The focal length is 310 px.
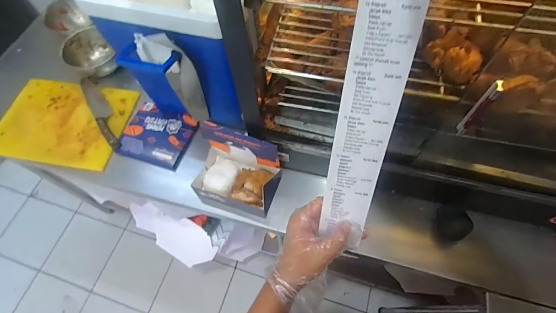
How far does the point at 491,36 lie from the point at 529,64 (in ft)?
0.213

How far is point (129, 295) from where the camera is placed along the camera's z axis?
1.343m

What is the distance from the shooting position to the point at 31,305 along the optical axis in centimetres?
134.0

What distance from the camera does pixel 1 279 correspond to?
137.5cm

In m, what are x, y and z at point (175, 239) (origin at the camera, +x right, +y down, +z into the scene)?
(-0.355, 0.288, 1.079)

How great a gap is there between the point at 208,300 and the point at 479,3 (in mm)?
1364

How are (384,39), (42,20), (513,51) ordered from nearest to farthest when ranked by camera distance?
1. (384,39)
2. (513,51)
3. (42,20)

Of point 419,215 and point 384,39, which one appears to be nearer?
point 384,39

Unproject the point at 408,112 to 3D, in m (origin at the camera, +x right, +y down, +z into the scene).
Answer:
(0.239, -0.080, 0.566)

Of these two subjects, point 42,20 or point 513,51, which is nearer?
point 513,51

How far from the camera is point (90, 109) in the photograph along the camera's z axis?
819 mm

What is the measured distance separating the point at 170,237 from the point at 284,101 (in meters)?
0.738

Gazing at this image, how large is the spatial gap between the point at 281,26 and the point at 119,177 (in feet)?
1.734

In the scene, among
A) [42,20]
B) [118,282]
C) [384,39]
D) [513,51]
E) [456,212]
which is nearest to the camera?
[384,39]

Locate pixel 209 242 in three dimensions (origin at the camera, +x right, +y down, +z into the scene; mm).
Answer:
(-233, 292, 1057)

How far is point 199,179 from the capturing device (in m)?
0.696

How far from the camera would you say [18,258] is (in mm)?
1415

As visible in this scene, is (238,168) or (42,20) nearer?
(238,168)

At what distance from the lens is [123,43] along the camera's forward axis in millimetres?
608

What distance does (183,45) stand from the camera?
1.816 feet

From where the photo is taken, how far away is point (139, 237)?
1412 mm

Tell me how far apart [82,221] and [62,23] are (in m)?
0.947

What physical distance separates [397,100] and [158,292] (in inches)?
54.53
